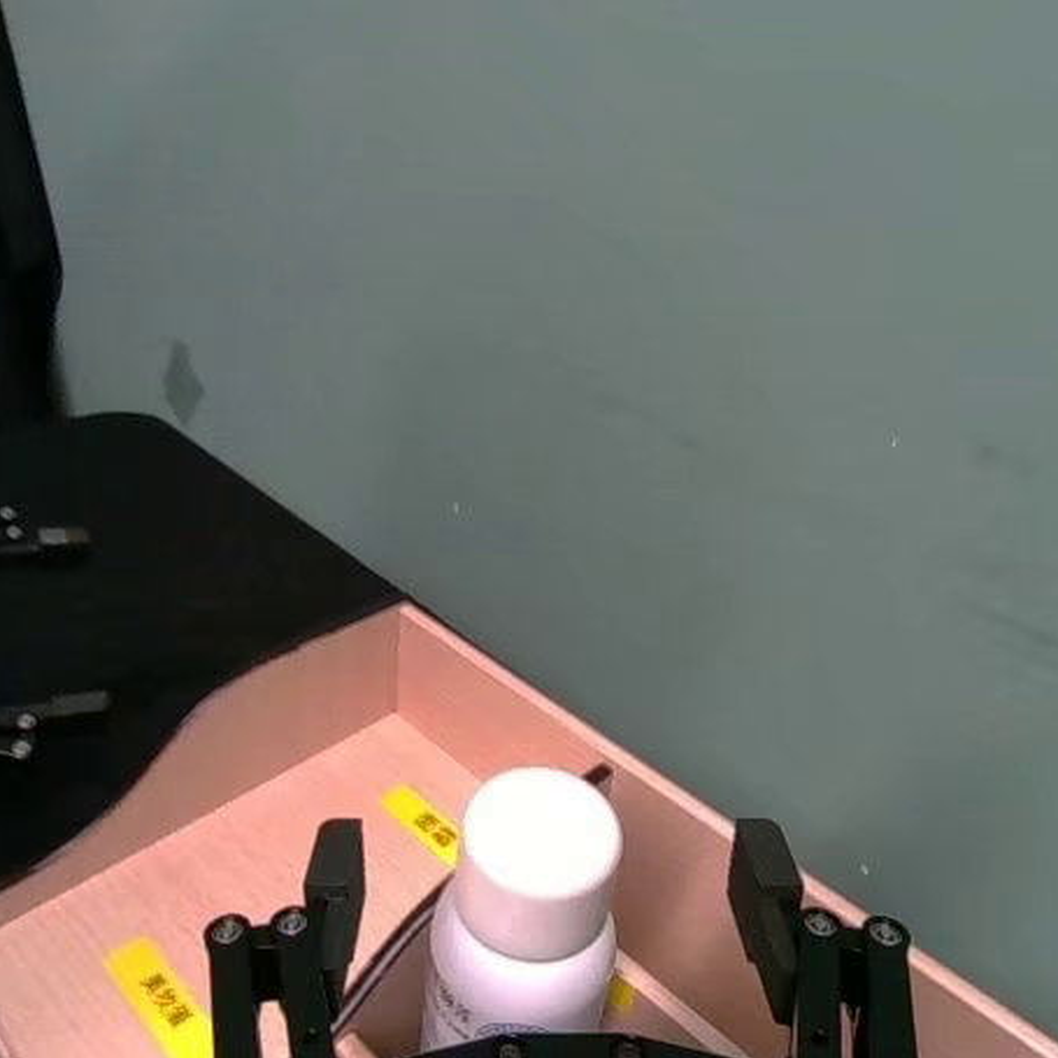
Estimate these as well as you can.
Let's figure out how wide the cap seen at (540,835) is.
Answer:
32 millimetres
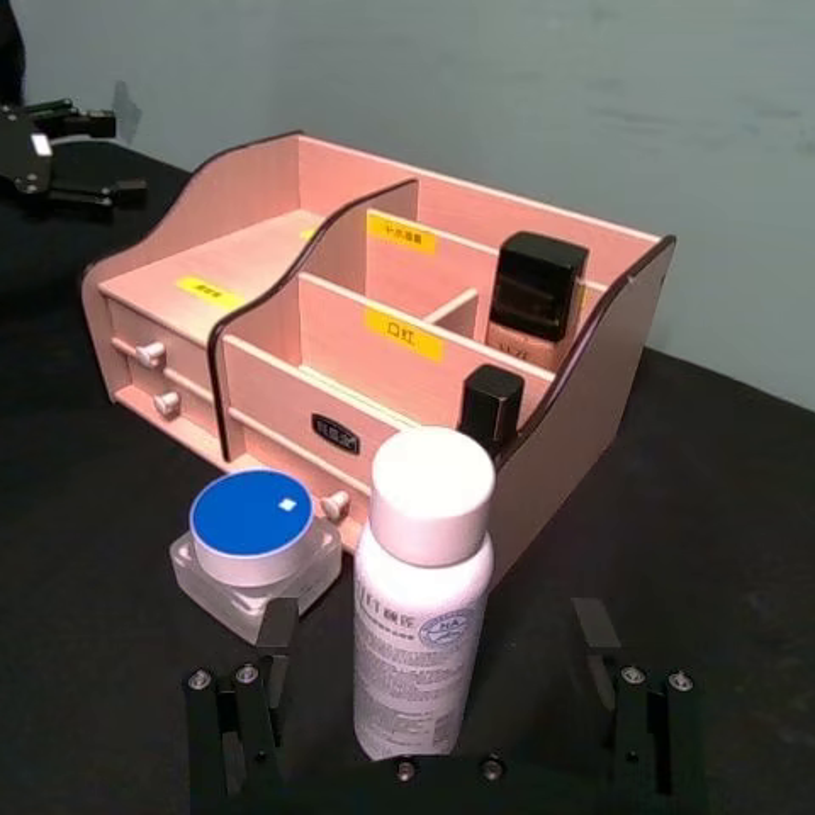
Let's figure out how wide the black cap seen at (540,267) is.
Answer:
36 millimetres
